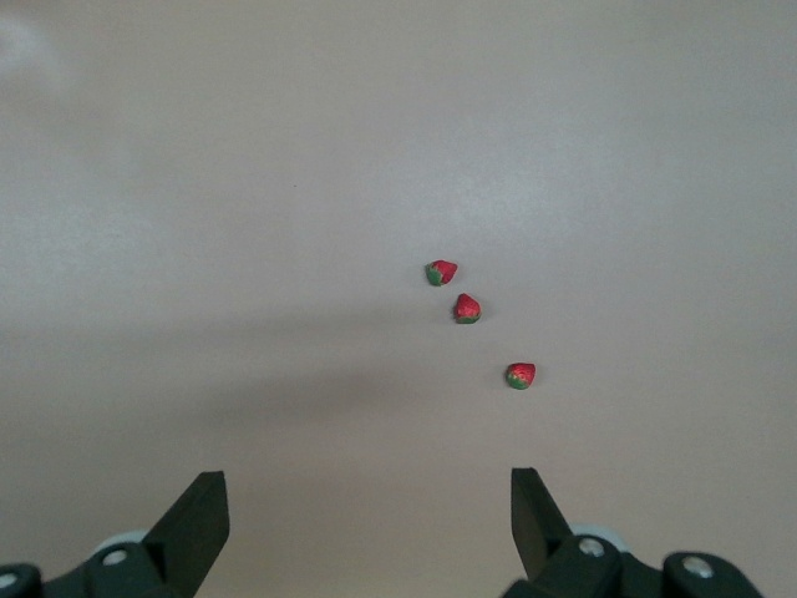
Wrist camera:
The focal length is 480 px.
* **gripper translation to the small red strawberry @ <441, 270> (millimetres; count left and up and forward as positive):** (-63, +46, +433)
